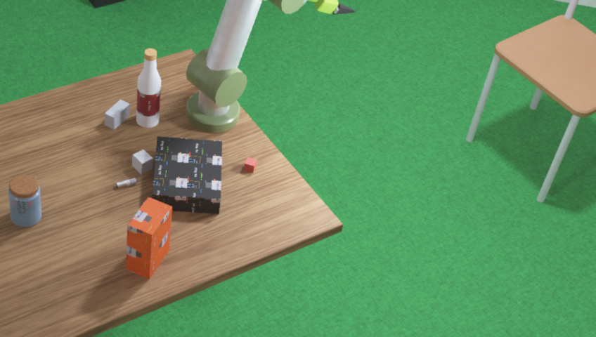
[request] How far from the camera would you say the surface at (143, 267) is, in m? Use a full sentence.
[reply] The camera's distance to the surface at (143, 267) comes out to 2.38 m.
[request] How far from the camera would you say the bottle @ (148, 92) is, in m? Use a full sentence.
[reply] The photo places the bottle @ (148, 92) at a depth of 2.67 m.
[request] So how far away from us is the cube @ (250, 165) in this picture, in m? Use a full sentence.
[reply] The cube @ (250, 165) appears at a camera distance of 2.67 m.
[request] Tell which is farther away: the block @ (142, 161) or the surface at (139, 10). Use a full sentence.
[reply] Comparing the block @ (142, 161) with the surface at (139, 10), the object at greater depth is the surface at (139, 10).
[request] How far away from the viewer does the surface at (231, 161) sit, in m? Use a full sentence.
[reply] The range from the camera to the surface at (231, 161) is 2.71 m.
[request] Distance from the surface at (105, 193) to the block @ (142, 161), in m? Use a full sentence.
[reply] The surface at (105, 193) lies at a distance from the block @ (142, 161) of about 0.12 m.
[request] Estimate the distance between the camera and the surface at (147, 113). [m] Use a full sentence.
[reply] Measured from the camera, the surface at (147, 113) is 2.72 m away.
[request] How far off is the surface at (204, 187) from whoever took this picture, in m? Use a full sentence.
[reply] Looking through the camera, the surface at (204, 187) is about 2.55 m away.
